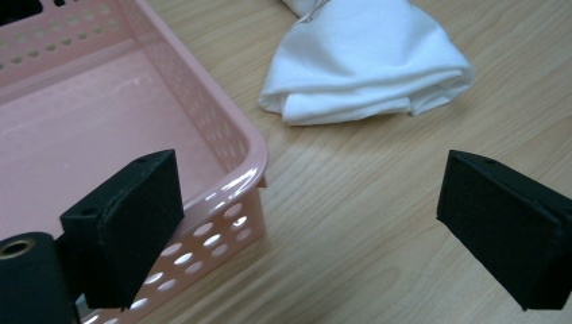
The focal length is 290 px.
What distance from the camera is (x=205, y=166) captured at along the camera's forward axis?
0.688 ft

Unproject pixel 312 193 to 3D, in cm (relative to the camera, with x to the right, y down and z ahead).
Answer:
(1.7, 2.1, 19.3)

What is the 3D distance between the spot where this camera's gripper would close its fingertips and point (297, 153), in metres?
0.101

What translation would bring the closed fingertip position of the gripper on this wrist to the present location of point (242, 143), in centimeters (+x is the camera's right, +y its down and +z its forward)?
(-2.9, -1.0, 1.3)

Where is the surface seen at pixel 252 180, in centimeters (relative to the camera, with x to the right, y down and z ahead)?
(-1.2, 0.6, 10.4)

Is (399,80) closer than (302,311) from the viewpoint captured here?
No

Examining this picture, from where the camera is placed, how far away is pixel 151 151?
222mm

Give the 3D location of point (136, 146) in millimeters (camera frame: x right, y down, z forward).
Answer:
(-116, -12, 226)

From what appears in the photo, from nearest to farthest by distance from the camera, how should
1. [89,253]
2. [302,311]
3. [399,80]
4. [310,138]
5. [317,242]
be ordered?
[89,253], [302,311], [317,242], [399,80], [310,138]

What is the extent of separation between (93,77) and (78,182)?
124mm

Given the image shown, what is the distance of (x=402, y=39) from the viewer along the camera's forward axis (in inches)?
7.82

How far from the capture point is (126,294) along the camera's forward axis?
6.7 centimetres

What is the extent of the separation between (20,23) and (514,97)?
421mm

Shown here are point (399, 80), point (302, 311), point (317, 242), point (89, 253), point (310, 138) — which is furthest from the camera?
point (310, 138)

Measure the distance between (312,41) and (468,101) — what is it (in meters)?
0.133

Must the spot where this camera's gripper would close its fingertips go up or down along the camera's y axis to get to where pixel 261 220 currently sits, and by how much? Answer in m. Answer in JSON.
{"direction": "down", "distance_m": 0.030}

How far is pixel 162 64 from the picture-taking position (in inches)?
8.83

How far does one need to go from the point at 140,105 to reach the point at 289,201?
15.9 cm

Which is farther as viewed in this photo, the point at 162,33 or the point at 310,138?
the point at 310,138

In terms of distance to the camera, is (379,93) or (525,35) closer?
(379,93)

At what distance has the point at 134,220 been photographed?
0.230ft

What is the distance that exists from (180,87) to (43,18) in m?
0.175

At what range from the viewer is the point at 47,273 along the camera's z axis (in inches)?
2.04

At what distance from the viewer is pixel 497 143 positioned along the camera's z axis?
0.206m

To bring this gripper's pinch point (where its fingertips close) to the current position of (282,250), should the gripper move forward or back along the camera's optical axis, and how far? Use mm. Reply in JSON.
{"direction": "forward", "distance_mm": 61}

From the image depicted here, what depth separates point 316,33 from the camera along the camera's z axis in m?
0.211

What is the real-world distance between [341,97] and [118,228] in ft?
0.552
